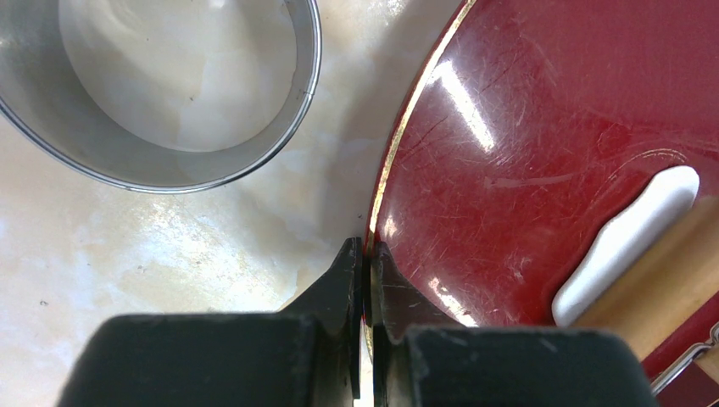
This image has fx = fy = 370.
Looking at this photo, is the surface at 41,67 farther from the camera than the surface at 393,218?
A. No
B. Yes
A. No
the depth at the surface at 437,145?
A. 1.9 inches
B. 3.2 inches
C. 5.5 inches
C. 5.5 inches
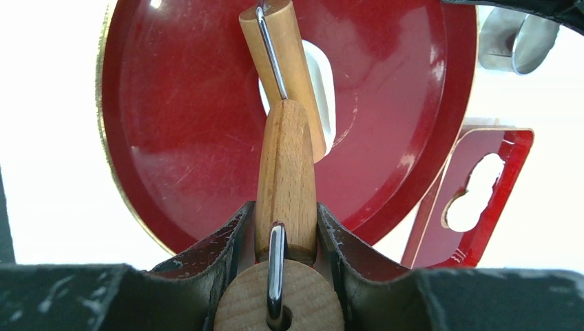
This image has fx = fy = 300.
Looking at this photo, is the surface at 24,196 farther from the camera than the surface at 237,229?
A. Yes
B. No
A. Yes
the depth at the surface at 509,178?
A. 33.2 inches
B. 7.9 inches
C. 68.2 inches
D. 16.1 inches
D. 16.1 inches
